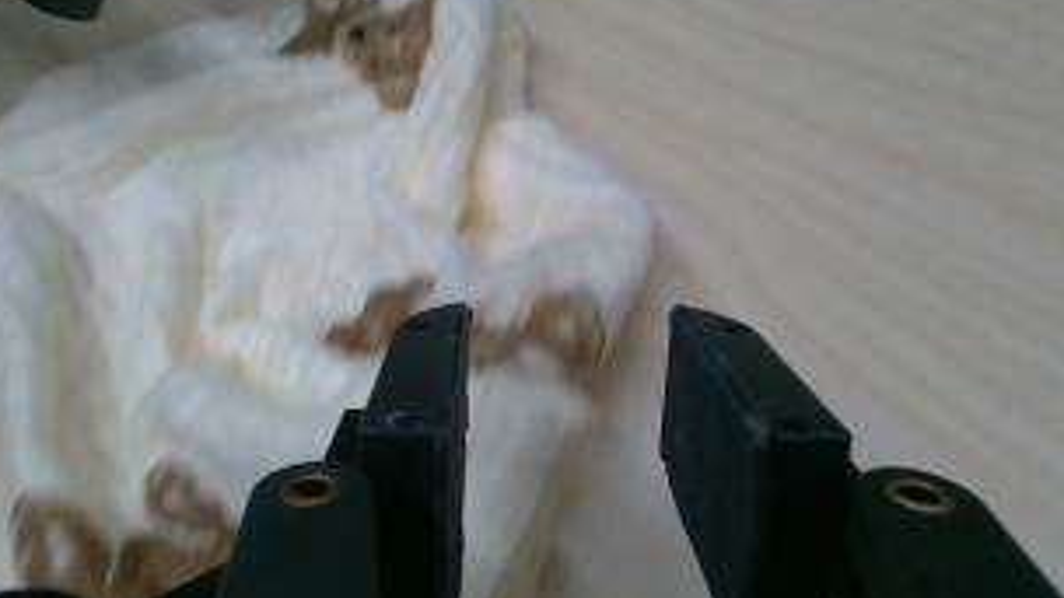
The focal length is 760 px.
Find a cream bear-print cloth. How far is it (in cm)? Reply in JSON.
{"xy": [288, 176], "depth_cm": 23.4}
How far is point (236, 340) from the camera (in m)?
0.201
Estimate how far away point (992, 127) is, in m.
0.222
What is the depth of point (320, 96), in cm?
25.4
